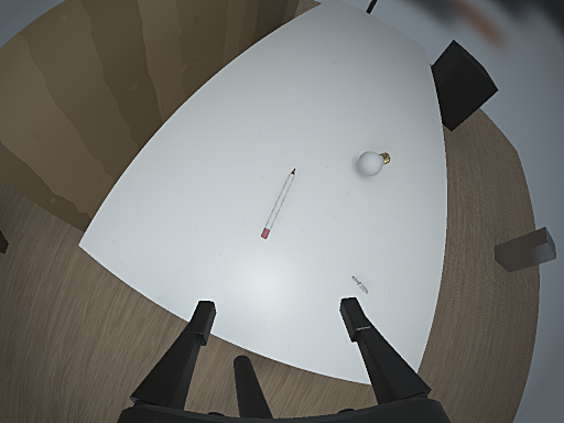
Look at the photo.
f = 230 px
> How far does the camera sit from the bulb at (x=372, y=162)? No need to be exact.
0.43 m
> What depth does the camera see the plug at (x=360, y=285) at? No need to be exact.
0.38 m
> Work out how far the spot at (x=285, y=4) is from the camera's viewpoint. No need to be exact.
1.01 m
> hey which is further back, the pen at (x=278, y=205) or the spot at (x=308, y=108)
the spot at (x=308, y=108)
